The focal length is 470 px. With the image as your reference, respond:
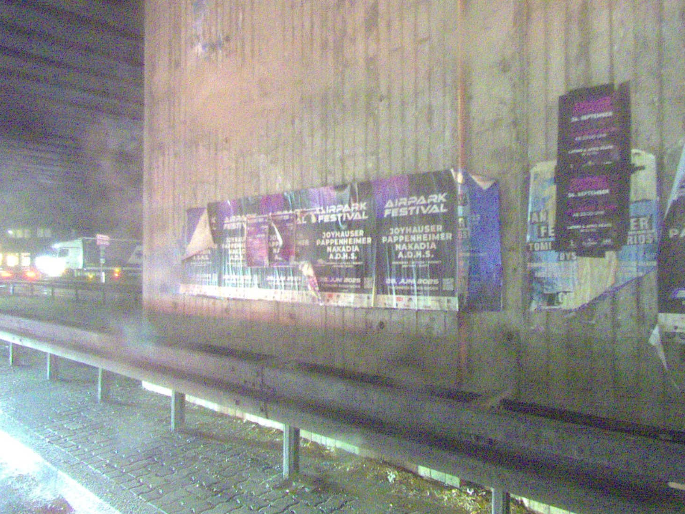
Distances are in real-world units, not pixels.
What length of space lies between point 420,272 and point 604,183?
1097 millimetres

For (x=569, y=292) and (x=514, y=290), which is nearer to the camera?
(x=569, y=292)

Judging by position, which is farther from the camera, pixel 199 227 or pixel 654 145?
pixel 199 227

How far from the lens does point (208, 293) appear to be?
425 cm

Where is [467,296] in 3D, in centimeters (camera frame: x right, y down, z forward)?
(73, 23, 274)

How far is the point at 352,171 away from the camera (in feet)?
10.7

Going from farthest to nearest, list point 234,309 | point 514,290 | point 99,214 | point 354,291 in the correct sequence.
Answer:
point 99,214 → point 234,309 → point 354,291 → point 514,290

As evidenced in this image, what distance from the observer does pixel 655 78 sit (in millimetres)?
2198

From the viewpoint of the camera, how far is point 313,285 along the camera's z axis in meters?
3.41

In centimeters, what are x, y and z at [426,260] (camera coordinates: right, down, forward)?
(53, 2, 292)

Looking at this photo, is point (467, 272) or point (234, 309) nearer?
point (467, 272)

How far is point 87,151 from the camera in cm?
1502

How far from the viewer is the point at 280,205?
3.73 meters

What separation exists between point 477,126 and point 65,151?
601 inches

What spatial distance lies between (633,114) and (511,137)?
59cm

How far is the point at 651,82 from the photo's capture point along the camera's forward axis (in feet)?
7.22

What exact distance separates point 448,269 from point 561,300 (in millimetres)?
656

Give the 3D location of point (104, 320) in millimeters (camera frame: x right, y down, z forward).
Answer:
(-5989, 1547, 11576)

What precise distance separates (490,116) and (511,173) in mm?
358

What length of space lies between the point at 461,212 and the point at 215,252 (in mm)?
2343

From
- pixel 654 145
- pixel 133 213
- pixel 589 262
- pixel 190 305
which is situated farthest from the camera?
pixel 133 213

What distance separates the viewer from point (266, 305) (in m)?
3.79

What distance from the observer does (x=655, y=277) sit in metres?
2.18
